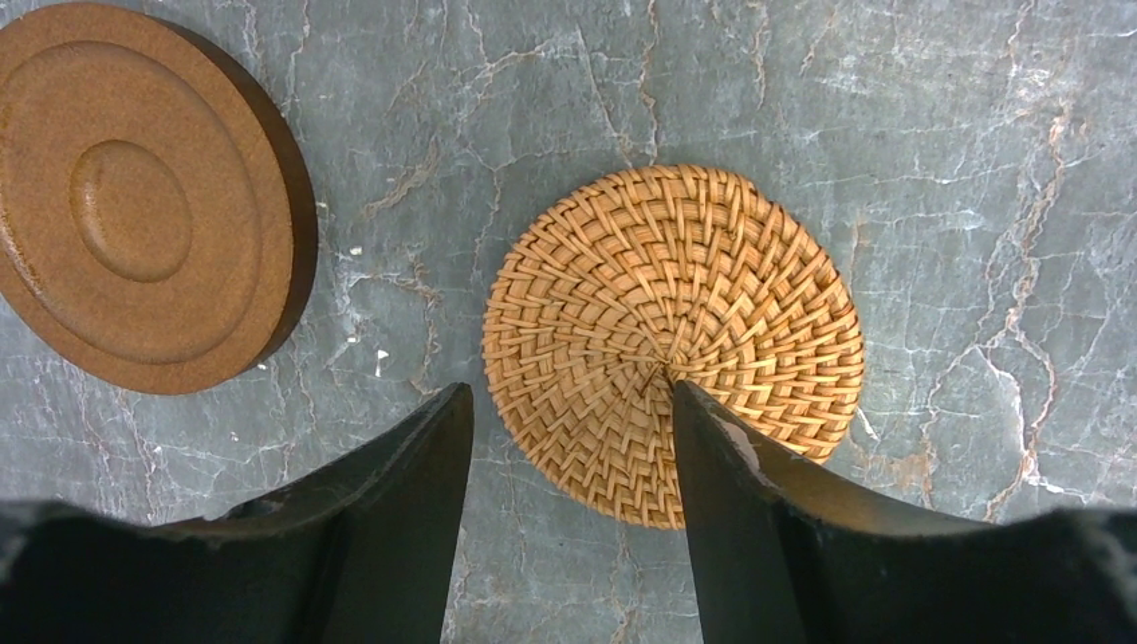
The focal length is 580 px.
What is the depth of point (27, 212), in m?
0.172
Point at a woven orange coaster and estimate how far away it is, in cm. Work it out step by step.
Location: (669, 285)
Endpoints: (503, 417), (831, 264)
Size in the image = √((831 − 503)² + (417 − 264)²) = 362 px
True size ≈ 9.6 cm
Distance = focal length × true size ÷ size in the image = 580 × 9.6 ÷ 362 = 15.4 cm
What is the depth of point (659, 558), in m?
0.175
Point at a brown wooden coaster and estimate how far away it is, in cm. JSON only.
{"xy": [160, 208], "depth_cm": 16.7}
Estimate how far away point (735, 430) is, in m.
0.107
